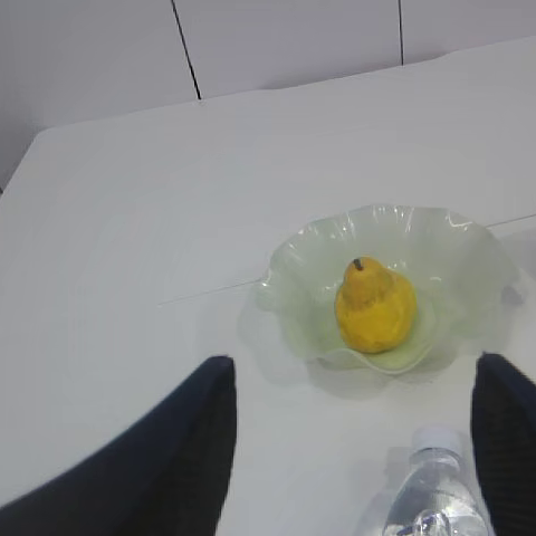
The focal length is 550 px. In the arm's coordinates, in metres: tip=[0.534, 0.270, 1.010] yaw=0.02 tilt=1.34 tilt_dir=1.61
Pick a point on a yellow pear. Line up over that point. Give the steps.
Yellow pear: pixel (375, 307)
Going straight down, the gripper lands: below the image
Gap right in the image ≈ 0.006 m
Gap up in the image ≈ 0.249 m
Image right, in the arm's axes = (cos(yaw), sin(yaw)) = (cos(0.02), sin(0.02)) = (1.000, 0.020)
Image up, in the arm's axes = (-sin(yaw), cos(yaw)) = (-0.020, 1.000)
Move = gap right × image right + gap up × image up = 0.006 × (1.000, 0.020) + 0.249 × (-0.020, 1.000) = (0.001, 0.249) m
Goal = tip + move = (0.534, 0.270) + (0.001, 0.249) = (0.535, 0.519) m
Length of the move = √(0.001² + 0.249²) = 0.249 m
Lined up to begin with (within 0.02 m)? 0.249 ≥ 0.02, so no
